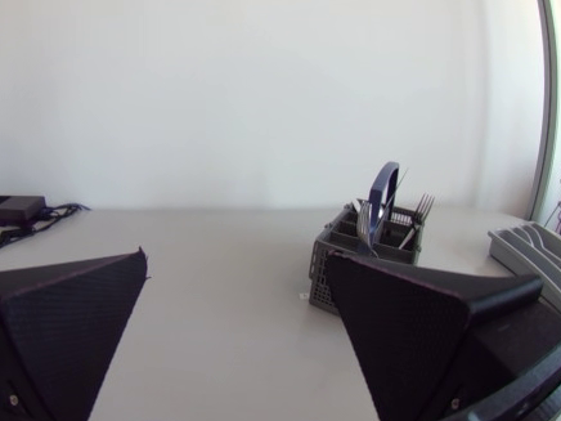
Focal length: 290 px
Prompt: From this vantage point, how far off is the spot at pixel 126,104, in mm?
Response: 642 millimeters from the camera.

Prompt: Find the distance between the spot at pixel 260,309 and the camera. (Unit: mm)
Response: About 440 millimeters from the camera.

Prompt: The spot at pixel 182,251 or the spot at pixel 304,292: which one is farther away from the camera?
Response: It's the spot at pixel 182,251.

